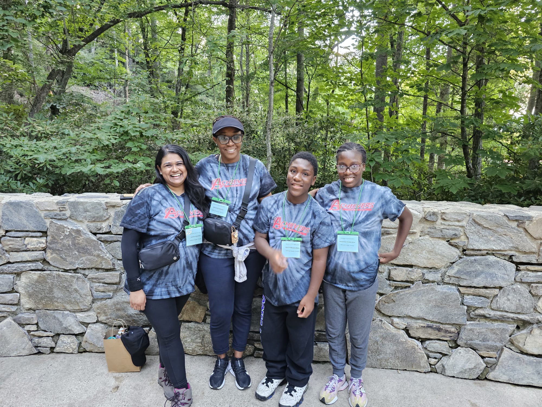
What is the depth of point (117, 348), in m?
2.332
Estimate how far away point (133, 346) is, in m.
2.338
